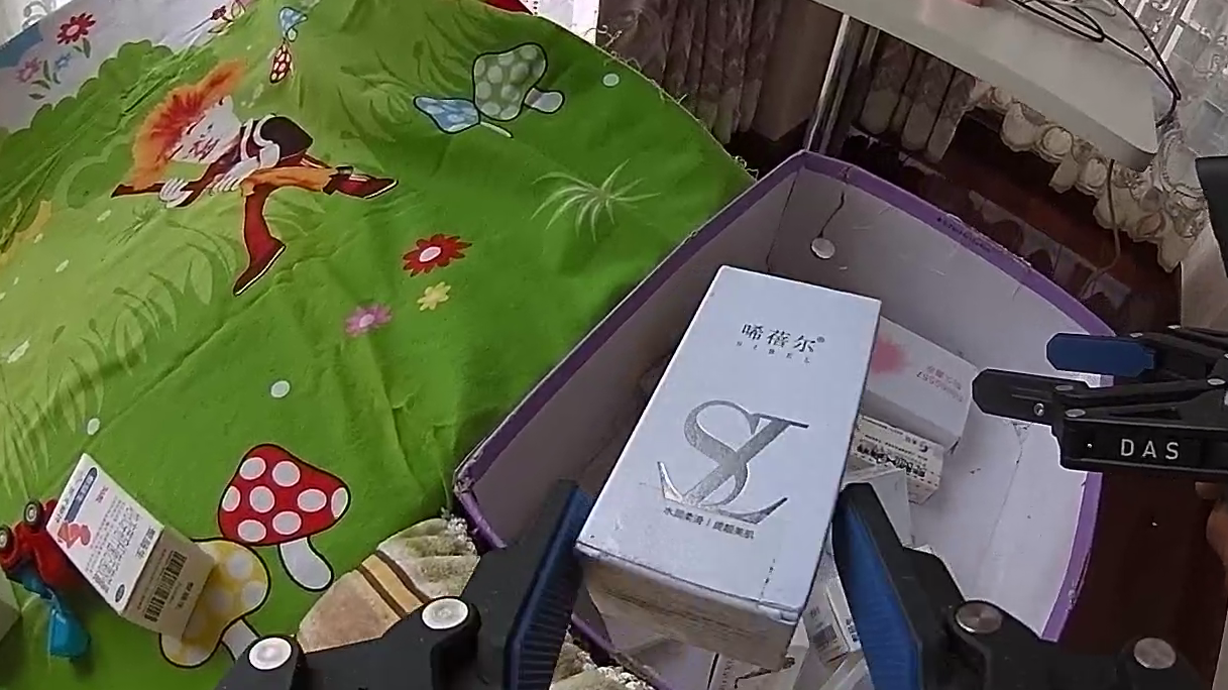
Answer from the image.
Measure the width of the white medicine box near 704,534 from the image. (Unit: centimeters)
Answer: 3.9 centimeters
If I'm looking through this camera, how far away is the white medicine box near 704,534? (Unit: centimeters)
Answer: 10.2 centimeters
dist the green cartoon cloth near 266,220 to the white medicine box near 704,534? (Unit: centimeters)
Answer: 33.8 centimeters
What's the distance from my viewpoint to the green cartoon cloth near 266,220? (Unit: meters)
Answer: 0.296 meters
